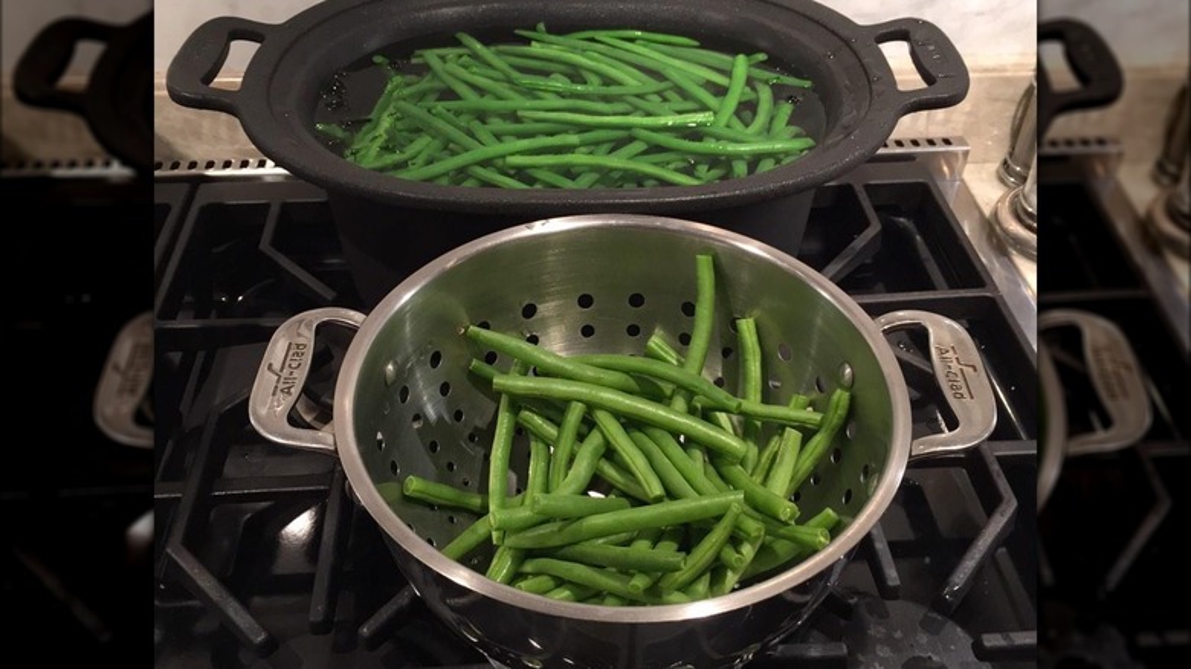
<question>Any idea how wide the green bean near (623, 408) is?</question>
<answer>1.0 centimeters</answer>
<question>Figure out the length of the green bean near (623, 408).</question>
<answer>11.1 centimeters</answer>
<question>What's the depth to the pile of green bean near (576, 112)?</question>
<answer>80.3 centimeters</answer>
<question>Quick question, how long is the pile of green bean near (576, 112)?</question>
<answer>25.3 centimeters</answer>
<question>Tell me the distance between the camera and the green bean near (623, 408).</question>
<answer>65.4 centimeters</answer>
